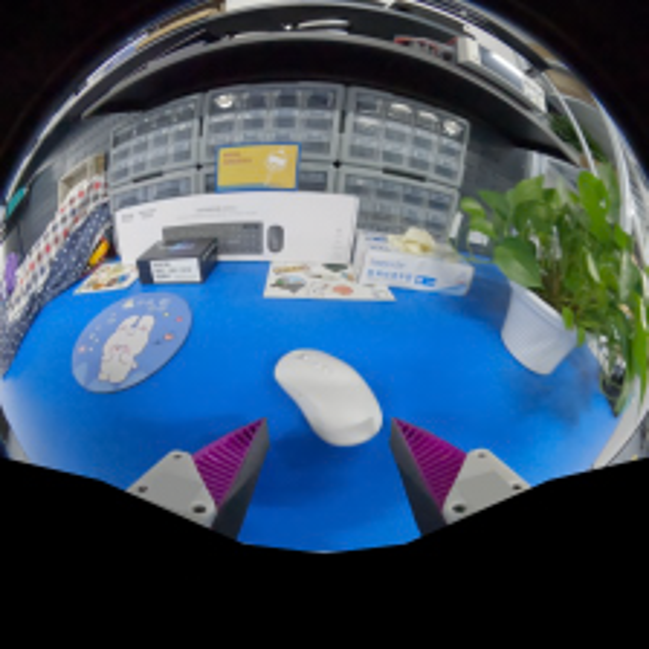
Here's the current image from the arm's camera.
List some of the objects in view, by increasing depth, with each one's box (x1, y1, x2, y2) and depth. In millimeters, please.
1. white computer mouse: [275, 348, 382, 446]; 208 mm
2. round blue mouse pad: [72, 293, 191, 394]; 274 mm
3. yellow card: [217, 145, 301, 191]; 363 mm
4. small black box: [136, 238, 217, 284]; 366 mm
5. clear plastic drawer cabinet: [342, 87, 469, 185]; 382 mm
6. clear plastic drawer cabinet: [110, 168, 197, 214]; 412 mm
7. white and blue box: [353, 232, 475, 296]; 414 mm
8. sticker sheet: [264, 261, 394, 301]; 430 mm
9. white keyboard box: [113, 191, 359, 264]; 441 mm
10. clear plastic drawer cabinet: [197, 162, 336, 194]; 441 mm
11. clear plastic drawer cabinet: [339, 165, 458, 243]; 481 mm

